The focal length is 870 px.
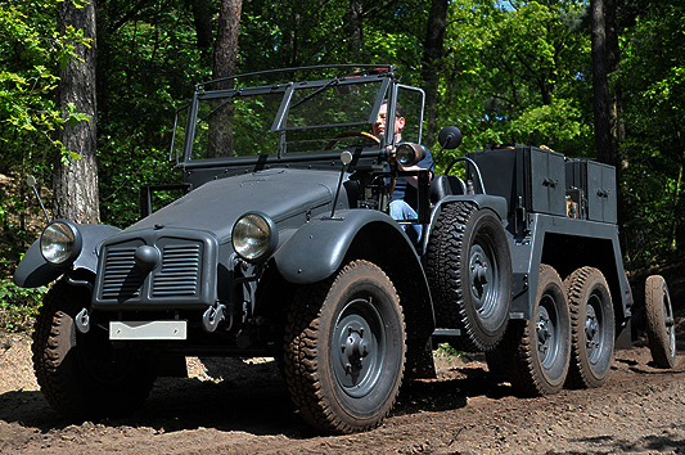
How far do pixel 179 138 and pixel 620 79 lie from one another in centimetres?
1462

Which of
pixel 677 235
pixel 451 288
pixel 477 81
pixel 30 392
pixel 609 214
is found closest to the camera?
pixel 451 288

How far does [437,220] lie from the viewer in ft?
21.7

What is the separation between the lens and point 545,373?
7.99m

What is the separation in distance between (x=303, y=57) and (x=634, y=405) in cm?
1171

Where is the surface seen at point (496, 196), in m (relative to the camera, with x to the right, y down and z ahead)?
(1.36, -0.28, 7.68)

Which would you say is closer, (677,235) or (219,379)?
(219,379)

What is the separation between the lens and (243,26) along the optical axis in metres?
16.4

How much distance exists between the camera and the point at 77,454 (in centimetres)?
495

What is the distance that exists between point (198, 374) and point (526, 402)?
339cm

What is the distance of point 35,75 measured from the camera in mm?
10730

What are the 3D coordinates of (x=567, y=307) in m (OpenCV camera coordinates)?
(2.17, 0.78, 8.40)

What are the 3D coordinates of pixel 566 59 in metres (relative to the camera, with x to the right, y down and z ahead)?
(8.96, -6.72, 34.96)

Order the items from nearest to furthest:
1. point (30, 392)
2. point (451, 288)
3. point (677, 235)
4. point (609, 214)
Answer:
point (451, 288) < point (30, 392) < point (609, 214) < point (677, 235)

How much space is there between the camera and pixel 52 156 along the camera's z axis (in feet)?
38.7

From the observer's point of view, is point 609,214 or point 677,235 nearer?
point 609,214

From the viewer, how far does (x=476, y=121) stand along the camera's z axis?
29530 millimetres

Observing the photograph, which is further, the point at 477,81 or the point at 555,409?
the point at 477,81

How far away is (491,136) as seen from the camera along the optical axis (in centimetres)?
3042

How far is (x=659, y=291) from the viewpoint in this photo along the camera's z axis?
1004cm

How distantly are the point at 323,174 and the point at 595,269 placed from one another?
386cm

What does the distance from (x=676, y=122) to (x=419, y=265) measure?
518 inches

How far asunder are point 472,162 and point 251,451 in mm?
3719
